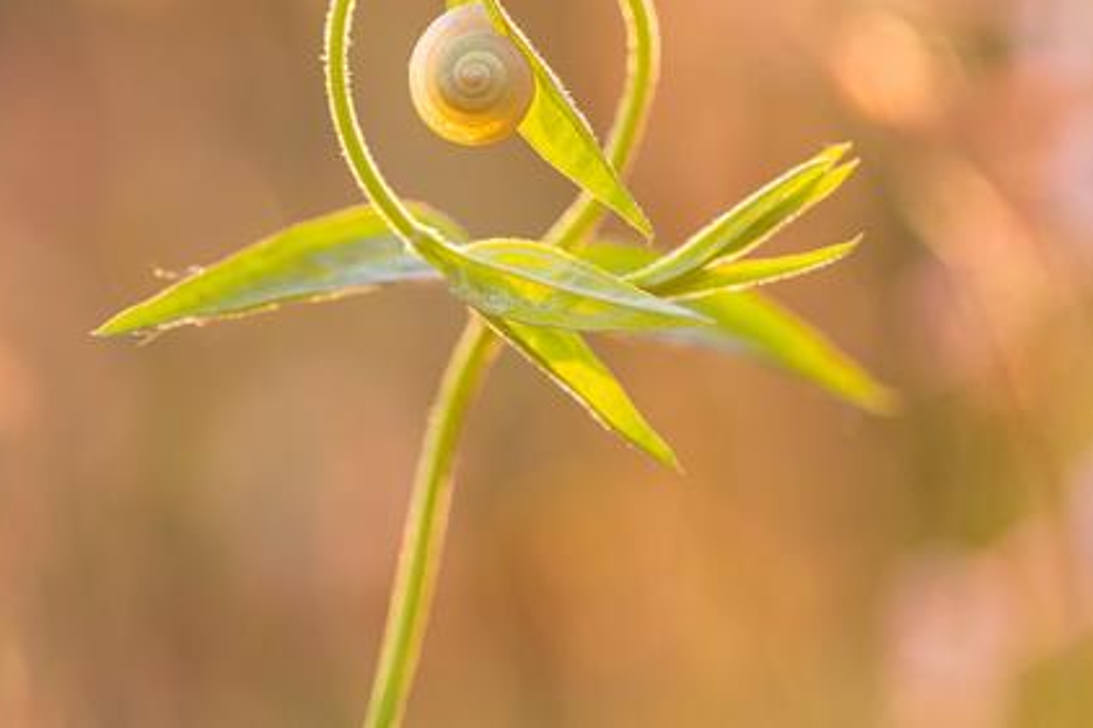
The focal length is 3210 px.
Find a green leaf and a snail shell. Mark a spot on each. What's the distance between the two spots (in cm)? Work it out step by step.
Green leaf: pixel (286, 270), depth ≈ 23.1 cm
Snail shell: pixel (470, 79), depth ≈ 21.1 cm
Difference in the image plane ≈ 1.9 cm
Depth difference = 23.1 - 21.1 = 2.0 cm
Distance = √(difference in the image plane² + depth difference²) = √(1.9² + 2.0²) = 2.8 cm
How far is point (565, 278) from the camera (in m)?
0.217
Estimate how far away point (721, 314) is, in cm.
24.8
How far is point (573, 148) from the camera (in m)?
0.219
